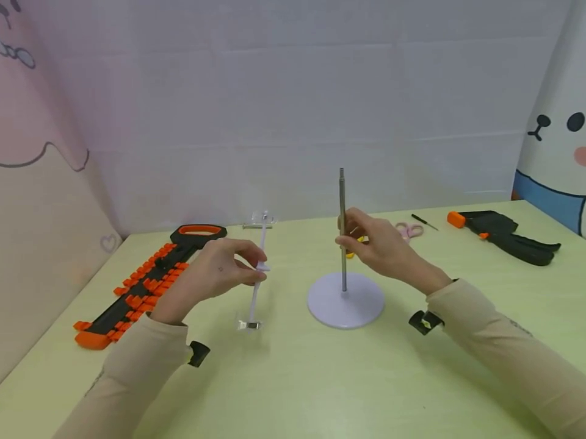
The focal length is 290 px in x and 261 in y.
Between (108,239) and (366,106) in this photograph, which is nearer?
(366,106)

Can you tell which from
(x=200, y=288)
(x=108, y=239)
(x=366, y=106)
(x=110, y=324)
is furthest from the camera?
(x=108, y=239)

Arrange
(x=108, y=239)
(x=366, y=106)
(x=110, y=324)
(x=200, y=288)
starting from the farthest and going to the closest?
1. (x=108, y=239)
2. (x=366, y=106)
3. (x=110, y=324)
4. (x=200, y=288)

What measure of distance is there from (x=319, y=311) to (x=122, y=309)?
0.34 metres

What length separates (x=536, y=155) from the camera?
2.076 ft

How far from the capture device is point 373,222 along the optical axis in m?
0.37

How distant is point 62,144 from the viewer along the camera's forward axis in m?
0.61

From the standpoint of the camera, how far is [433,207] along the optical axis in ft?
2.26

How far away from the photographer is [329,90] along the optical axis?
55.4 centimetres

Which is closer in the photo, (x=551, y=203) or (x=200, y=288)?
(x=200, y=288)

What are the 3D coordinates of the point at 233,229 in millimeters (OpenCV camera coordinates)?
(-143, 28, 707)

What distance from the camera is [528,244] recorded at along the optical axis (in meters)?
0.54

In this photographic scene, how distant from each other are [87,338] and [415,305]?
509 millimetres

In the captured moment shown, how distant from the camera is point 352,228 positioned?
16.10 inches

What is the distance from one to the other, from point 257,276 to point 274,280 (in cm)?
14.9

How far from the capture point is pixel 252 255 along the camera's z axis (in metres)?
0.42

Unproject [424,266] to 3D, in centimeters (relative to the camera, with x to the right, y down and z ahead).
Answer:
(15.9, 6.3, 34.4)

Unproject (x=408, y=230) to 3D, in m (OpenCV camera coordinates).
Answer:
(0.254, 0.026, 0.628)

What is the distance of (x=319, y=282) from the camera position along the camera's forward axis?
1.689 feet

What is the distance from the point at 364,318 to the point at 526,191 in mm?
554

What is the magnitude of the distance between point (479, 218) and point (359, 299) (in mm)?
364

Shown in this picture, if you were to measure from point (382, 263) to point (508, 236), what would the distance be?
1.255 ft

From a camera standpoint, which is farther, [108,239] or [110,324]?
[108,239]
